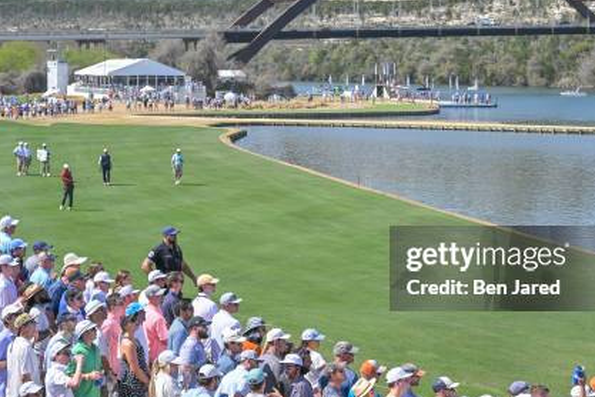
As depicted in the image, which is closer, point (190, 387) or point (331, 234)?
point (190, 387)

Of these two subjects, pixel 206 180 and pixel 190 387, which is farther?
pixel 206 180

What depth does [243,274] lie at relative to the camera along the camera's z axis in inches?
1070

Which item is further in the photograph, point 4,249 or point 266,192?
point 266,192

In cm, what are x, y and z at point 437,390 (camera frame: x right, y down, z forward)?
(137, 188, 1192)

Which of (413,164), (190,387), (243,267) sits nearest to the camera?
(190,387)

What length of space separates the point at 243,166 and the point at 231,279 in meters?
26.0

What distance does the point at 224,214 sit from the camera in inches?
1456

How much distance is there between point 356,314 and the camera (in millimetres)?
23341

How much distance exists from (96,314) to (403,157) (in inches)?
2390

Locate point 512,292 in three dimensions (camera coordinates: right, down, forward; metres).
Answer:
(4.46, 1.93, 25.16)

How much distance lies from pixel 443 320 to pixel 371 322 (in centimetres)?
155

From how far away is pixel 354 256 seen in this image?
99.7 feet

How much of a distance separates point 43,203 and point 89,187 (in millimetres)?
4985

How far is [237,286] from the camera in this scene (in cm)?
2574

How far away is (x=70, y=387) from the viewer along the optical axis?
1199 centimetres

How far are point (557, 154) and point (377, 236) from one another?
157ft

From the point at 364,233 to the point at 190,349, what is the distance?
21889mm

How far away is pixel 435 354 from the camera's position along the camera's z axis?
20.3 meters

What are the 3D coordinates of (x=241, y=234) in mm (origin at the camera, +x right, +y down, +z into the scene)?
(-1519, 993, 33237)

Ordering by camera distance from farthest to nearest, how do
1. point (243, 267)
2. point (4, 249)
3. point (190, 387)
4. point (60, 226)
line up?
point (60, 226), point (243, 267), point (4, 249), point (190, 387)

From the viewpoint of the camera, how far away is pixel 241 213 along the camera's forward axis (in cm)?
3745

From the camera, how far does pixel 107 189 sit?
42.8 meters
